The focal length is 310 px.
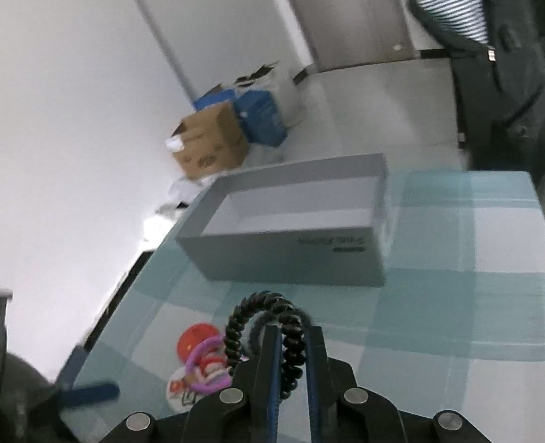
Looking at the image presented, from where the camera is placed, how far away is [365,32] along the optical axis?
1.97 metres

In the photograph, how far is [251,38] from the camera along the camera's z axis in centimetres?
174.5

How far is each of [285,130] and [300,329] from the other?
1519mm

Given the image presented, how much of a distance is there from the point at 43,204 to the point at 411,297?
1.07 meters

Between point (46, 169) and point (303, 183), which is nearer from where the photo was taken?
point (303, 183)

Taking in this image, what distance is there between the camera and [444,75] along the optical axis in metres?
1.54

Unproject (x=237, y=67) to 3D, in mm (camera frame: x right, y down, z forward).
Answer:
(-221, -921, 1646)

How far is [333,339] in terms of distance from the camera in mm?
203

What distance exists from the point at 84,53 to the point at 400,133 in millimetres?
1321

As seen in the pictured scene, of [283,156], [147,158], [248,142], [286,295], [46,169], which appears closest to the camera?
[286,295]

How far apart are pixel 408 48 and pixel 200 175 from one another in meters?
1.88

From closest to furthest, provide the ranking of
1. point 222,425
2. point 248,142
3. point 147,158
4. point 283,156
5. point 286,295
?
point 222,425
point 286,295
point 147,158
point 248,142
point 283,156

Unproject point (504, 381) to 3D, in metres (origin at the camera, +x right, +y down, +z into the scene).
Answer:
(0.138, 0.092, 0.123)

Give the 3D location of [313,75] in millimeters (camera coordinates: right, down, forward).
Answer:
(326, -1250, 2365)

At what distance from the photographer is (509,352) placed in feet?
0.44

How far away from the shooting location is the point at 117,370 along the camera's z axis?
0.847 feet

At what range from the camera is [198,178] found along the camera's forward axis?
1247 millimetres

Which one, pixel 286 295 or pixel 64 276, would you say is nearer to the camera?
pixel 286 295

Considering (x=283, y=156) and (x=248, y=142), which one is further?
(x=283, y=156)

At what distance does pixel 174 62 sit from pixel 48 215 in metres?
0.89

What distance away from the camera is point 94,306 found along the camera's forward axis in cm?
95.4

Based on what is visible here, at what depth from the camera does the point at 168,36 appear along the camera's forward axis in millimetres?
1210

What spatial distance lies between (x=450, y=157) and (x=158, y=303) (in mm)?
1043
